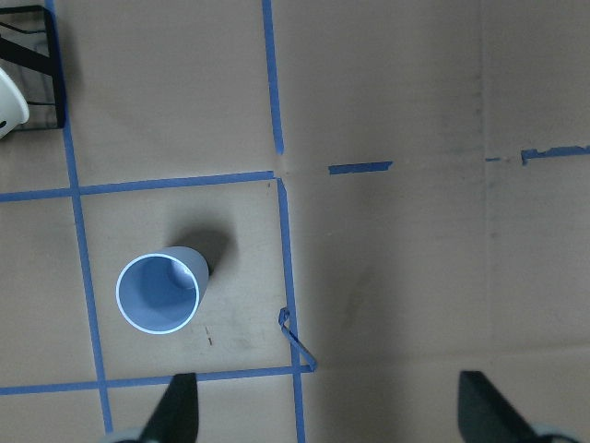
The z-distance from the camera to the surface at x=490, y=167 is 19.4 in.
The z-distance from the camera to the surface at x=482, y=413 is 5.0 in.
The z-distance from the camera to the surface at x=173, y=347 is 20.5 in.
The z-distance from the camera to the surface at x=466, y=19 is 18.6 in.
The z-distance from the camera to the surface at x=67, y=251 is 19.8 in.
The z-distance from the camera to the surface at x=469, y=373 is 5.5 in.
